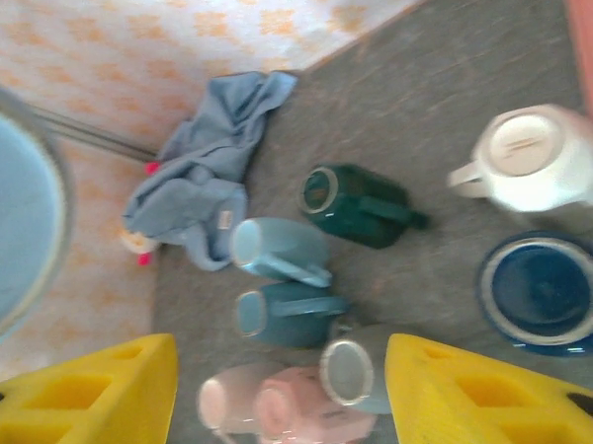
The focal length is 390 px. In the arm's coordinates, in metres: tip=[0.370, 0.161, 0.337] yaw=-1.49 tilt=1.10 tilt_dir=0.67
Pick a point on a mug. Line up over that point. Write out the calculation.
Mug: at (275, 249)
Where the gripper would land: (556, 356)
Offset right in the image ≈ -0.252 m
Offset up in the image ≈ 0.119 m
Image right, in the arm's axes = (cos(yaw), sin(yaw)) = (cos(-1.49), sin(-1.49)) = (0.081, -0.997)
Image up, in the arm's axes = (-sin(yaw), cos(yaw)) = (0.997, 0.081)
Move = offset right × image right + offset up × image up = -0.252 × (0.081, -0.997) + 0.119 × (0.997, 0.081) = (0.098, 0.261) m
Target = tip + move = (0.370, 0.161) + (0.098, 0.261) = (0.468, 0.422) m
Length of the move = √(0.098² + 0.261²) = 0.279 m
Lined up before the move (within 0.02 m)? 0.279 ≥ 0.02, so no
